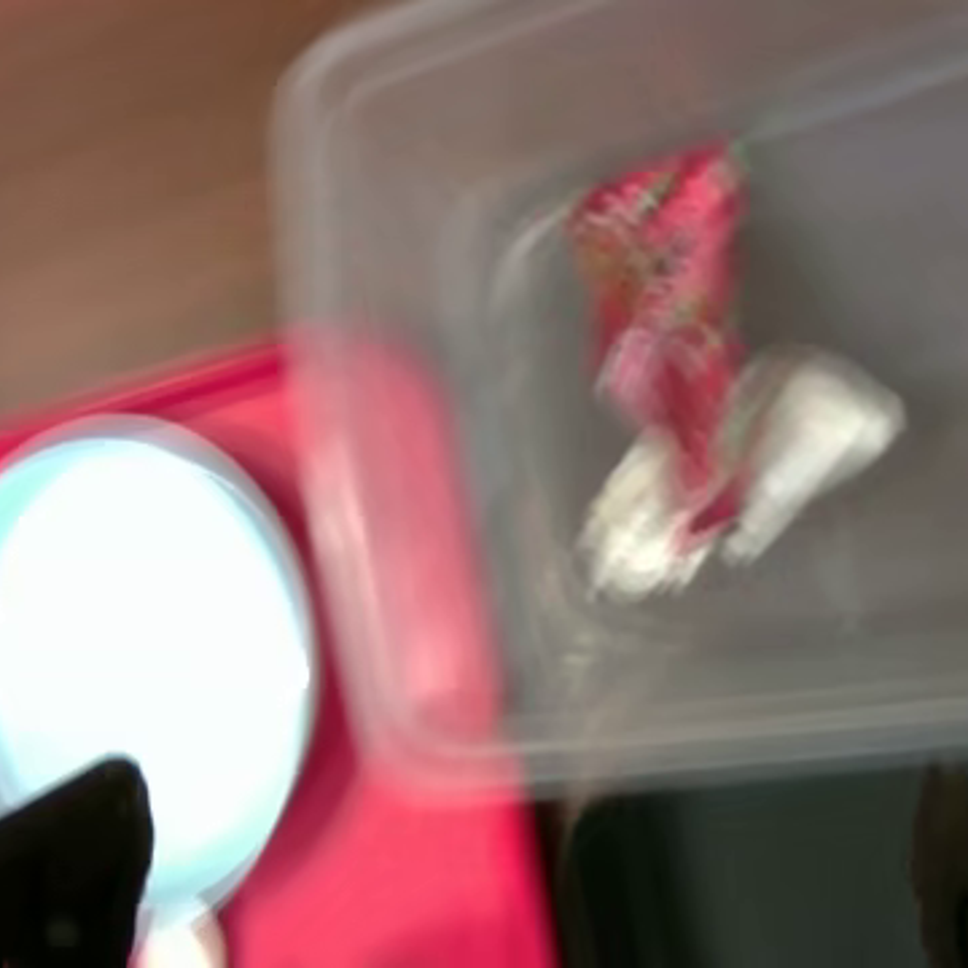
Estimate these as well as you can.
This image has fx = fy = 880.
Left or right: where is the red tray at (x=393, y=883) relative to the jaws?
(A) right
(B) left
B
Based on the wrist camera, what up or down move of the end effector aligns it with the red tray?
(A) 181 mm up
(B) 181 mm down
B
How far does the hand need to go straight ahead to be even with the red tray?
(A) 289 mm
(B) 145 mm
B
